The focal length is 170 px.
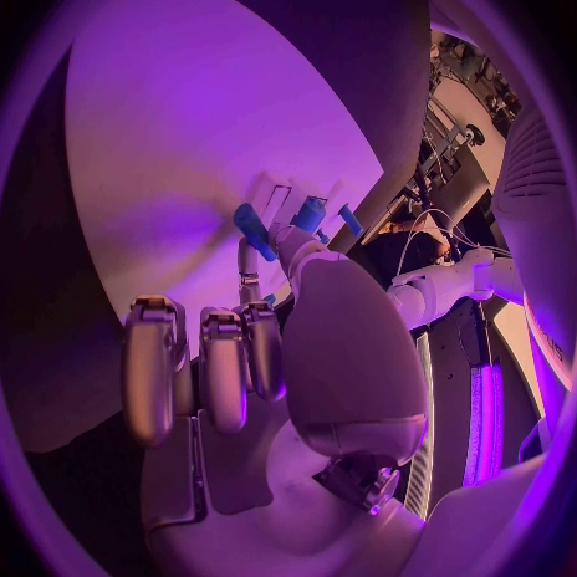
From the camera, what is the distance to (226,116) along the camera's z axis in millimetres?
61

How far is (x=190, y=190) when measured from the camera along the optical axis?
0.253ft

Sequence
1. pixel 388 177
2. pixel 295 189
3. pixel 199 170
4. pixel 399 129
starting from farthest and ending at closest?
pixel 388 177 → pixel 399 129 → pixel 295 189 → pixel 199 170

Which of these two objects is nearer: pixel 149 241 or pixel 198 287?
pixel 149 241

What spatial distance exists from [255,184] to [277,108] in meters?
0.045

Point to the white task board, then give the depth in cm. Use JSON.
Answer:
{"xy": [177, 131], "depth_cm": 5.1}

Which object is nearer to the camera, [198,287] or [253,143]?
[253,143]

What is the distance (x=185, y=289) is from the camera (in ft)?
0.439

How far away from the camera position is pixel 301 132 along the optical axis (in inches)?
3.83

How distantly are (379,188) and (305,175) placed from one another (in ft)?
0.995

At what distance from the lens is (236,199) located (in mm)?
107

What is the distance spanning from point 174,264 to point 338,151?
0.539 ft

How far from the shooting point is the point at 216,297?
7.41 inches

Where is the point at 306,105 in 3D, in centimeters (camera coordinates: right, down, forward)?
(1.2, -9.3, 8.2)

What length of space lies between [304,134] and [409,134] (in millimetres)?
280

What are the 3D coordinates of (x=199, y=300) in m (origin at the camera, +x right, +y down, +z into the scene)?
(-0.095, 0.010, 0.164)

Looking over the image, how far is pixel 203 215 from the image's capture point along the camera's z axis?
3.79 inches

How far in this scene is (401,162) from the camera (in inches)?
11.78
